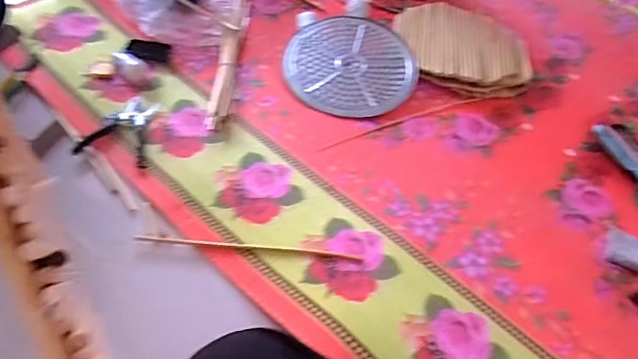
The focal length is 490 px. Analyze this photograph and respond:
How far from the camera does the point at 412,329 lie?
0.777 metres

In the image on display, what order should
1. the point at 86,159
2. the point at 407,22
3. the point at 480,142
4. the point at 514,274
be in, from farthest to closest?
the point at 407,22
the point at 480,142
the point at 86,159
the point at 514,274

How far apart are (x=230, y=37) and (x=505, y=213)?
0.756 meters

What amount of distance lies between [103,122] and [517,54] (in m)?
0.982

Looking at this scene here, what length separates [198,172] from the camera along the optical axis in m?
0.965

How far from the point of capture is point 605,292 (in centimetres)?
87.1

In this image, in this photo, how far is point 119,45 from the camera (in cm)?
120.0

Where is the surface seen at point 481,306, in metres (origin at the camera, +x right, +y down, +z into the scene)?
(0.278, 0.218, 0.826)

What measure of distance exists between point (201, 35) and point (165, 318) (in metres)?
0.751

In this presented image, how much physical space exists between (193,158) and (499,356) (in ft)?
2.184

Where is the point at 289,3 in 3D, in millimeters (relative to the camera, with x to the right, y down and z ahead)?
(-82, -492, 1374)

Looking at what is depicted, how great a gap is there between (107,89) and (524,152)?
3.060 ft

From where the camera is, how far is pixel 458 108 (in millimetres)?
1135

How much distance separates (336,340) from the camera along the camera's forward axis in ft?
2.445

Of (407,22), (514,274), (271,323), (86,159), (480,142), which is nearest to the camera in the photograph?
(271,323)

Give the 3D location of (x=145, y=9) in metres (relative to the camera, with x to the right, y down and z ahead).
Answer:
(-0.425, -0.416, 1.206)

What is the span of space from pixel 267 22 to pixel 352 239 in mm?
697

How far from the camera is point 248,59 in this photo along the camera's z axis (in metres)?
1.212

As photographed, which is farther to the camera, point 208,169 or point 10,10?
point 10,10

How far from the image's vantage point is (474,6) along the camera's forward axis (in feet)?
4.707

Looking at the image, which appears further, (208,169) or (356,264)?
(208,169)

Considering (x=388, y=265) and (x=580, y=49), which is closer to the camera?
(x=388, y=265)

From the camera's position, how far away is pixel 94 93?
1078 millimetres
